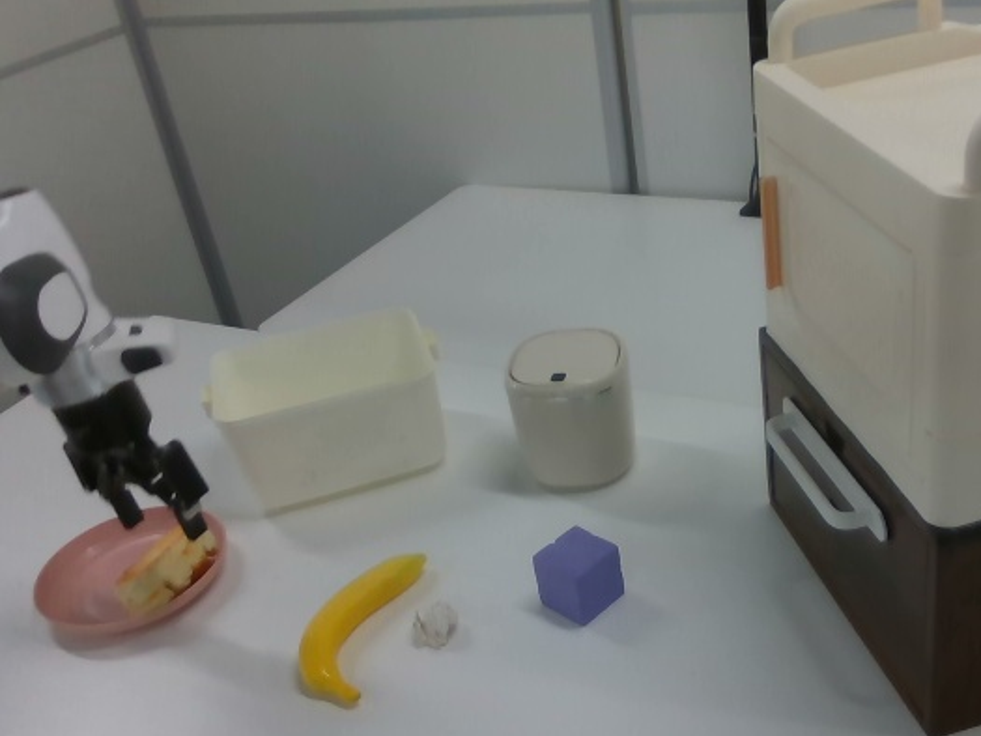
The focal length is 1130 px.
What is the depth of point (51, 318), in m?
0.882
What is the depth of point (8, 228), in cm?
89.9
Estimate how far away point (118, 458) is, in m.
1.054
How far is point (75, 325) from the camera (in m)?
0.912
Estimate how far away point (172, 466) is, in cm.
102.8
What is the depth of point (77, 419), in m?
1.002
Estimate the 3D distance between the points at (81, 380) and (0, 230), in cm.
14.3
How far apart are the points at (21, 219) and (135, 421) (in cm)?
20.3
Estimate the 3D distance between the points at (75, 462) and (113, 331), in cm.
16.7
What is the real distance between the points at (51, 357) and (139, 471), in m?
0.186
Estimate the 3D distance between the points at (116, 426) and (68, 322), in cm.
13.9
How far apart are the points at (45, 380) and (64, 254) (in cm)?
11.0
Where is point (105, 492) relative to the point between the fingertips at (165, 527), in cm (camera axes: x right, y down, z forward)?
-5.4, -3.5, -1.2
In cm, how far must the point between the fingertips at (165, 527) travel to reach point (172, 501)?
7.3
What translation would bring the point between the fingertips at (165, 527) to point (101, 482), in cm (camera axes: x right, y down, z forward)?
-5.0, -4.5, -2.9
